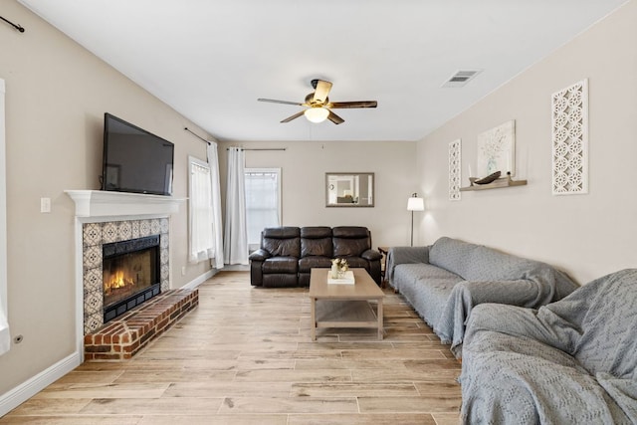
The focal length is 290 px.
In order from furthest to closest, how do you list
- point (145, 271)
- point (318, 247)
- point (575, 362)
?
point (318, 247), point (145, 271), point (575, 362)

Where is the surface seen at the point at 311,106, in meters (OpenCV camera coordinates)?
(-0.08, -1.11, 3.06)

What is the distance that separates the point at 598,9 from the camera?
6.43 ft

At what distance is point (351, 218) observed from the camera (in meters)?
5.84

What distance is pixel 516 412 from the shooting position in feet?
4.15

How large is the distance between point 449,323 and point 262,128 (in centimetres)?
395

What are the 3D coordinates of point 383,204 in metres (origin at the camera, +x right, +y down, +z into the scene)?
(1.29, -0.16, 5.82)

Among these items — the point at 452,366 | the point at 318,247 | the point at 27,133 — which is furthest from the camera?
the point at 318,247

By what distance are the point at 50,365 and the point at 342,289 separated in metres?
2.43

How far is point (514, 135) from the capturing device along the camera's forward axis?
2990mm

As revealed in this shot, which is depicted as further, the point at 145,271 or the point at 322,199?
the point at 322,199

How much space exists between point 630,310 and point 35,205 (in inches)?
144

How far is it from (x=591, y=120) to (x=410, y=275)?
7.36 feet

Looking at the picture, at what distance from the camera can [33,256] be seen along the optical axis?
202 cm

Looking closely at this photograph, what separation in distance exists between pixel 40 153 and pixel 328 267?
3691mm

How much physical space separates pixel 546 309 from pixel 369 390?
1.29 m

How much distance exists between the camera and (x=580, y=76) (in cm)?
225

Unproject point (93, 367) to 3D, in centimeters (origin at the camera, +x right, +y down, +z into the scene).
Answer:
(-181, 124, 236)

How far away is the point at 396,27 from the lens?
2.15 metres

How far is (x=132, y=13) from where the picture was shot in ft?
6.60

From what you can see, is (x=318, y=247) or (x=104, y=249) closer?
(x=104, y=249)

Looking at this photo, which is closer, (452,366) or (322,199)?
(452,366)

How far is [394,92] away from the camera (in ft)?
11.1
